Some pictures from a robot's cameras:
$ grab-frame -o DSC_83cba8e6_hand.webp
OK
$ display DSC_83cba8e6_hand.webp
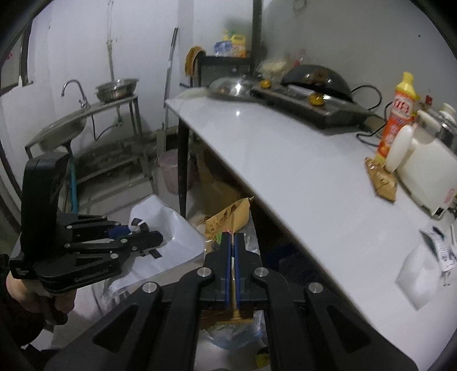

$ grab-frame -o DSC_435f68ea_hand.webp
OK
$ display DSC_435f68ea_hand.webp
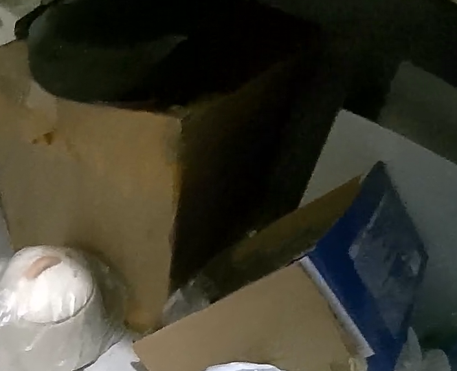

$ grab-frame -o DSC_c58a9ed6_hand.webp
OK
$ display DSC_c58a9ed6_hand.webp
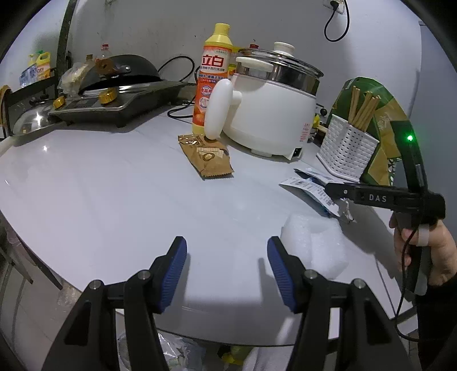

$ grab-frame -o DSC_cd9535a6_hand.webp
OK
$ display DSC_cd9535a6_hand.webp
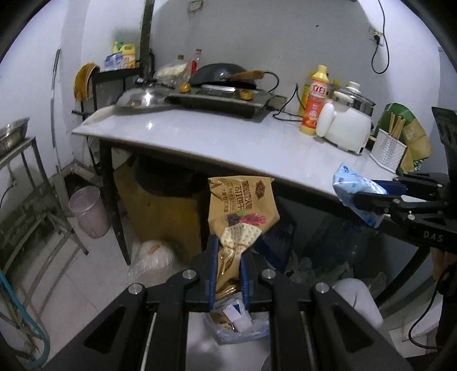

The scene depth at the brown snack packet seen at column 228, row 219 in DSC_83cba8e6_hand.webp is 6 inches.
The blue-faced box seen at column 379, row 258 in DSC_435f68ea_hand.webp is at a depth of 18 inches.
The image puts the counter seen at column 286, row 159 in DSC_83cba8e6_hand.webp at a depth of 11 inches.
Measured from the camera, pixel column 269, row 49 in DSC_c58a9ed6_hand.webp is 18 inches away.
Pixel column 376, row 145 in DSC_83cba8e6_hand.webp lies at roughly 15 inches from the camera.
